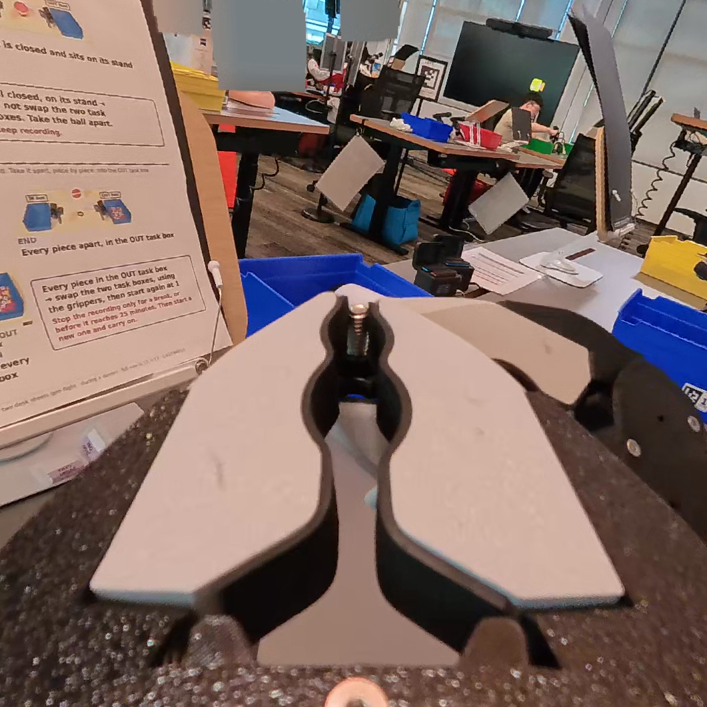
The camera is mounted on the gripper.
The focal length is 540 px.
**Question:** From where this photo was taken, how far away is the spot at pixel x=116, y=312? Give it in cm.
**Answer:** roughly 38.2 centimetres

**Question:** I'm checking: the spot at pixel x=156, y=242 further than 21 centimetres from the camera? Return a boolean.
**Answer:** true

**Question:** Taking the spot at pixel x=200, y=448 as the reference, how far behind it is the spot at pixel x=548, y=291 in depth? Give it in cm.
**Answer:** roughly 108.2 centimetres

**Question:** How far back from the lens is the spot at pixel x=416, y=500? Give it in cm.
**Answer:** roughly 7.4 centimetres

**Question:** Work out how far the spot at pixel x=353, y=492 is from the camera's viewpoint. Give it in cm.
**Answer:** roughly 49.7 centimetres

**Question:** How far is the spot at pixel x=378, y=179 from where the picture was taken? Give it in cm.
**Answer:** roughly 379.3 centimetres

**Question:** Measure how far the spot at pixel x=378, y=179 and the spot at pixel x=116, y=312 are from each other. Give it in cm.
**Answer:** roughly 363.5 centimetres

